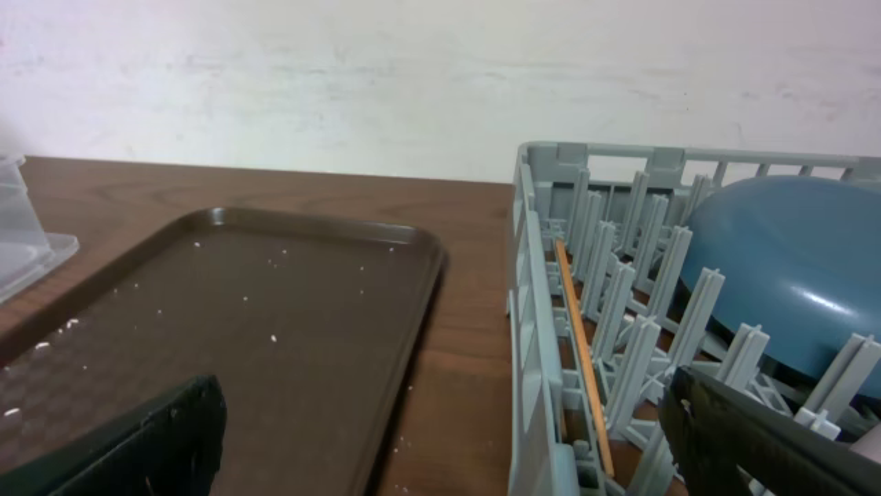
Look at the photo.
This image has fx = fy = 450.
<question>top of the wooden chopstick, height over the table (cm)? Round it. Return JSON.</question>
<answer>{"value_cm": 2}</answer>
